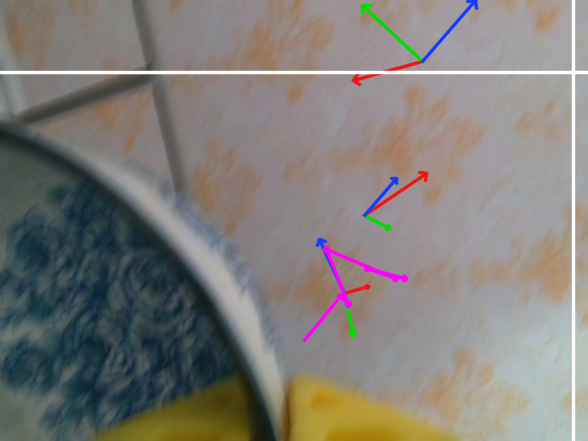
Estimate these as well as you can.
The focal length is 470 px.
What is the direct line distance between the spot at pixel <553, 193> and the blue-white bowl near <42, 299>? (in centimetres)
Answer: 22.1 cm
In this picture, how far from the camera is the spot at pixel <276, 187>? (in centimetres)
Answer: 27.8 cm
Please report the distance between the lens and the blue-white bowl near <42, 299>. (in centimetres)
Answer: 12.8 cm
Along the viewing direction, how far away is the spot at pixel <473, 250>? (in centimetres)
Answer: 24.5 cm
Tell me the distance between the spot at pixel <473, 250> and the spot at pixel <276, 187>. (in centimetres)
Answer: 11.4 cm
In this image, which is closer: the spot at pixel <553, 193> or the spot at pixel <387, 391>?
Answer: The spot at pixel <553, 193>
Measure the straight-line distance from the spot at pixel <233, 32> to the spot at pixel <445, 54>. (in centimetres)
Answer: 11.8 cm
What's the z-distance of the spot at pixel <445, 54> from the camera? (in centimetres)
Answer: 23.1 cm
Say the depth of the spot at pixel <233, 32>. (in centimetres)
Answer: 26.9 cm
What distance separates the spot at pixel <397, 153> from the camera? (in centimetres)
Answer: 24.9 cm
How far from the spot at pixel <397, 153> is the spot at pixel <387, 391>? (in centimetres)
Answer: 14.0 cm
